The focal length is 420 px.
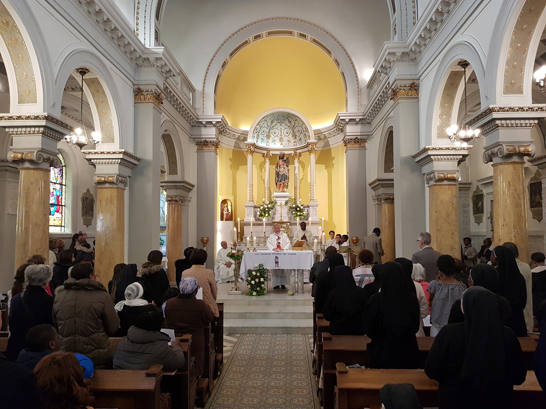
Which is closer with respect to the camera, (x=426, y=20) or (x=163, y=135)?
(x=426, y=20)

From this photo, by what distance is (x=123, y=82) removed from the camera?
9.83 meters

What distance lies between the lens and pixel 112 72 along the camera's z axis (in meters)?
9.19

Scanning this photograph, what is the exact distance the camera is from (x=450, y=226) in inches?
357

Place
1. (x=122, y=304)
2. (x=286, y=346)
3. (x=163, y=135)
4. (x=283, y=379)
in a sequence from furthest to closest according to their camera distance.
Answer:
(x=163, y=135), (x=286, y=346), (x=283, y=379), (x=122, y=304)

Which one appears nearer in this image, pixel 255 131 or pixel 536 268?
pixel 536 268

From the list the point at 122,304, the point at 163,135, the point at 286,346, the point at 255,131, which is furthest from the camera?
the point at 255,131

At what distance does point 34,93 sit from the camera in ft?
21.7

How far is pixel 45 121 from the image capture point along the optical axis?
6504 mm

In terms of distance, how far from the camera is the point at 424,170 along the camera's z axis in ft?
31.5

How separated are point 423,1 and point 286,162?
31.7ft

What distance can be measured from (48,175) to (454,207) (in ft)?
26.2

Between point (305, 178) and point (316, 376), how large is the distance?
13.9m

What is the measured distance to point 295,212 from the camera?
16.8 meters

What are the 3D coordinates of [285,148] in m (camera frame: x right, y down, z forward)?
(0.56, -2.51, 18.80)

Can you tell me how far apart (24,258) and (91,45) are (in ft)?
14.3

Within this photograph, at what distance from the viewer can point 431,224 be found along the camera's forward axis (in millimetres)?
9281

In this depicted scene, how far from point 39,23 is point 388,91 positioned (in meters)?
8.28

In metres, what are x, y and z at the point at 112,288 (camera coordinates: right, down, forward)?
(-2.26, 1.19, 5.91)

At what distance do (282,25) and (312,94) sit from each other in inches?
148

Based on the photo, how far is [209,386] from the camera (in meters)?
5.18

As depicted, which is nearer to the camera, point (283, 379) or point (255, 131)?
point (283, 379)

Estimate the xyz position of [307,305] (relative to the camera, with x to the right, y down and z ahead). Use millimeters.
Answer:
(817, 2394, 9953)
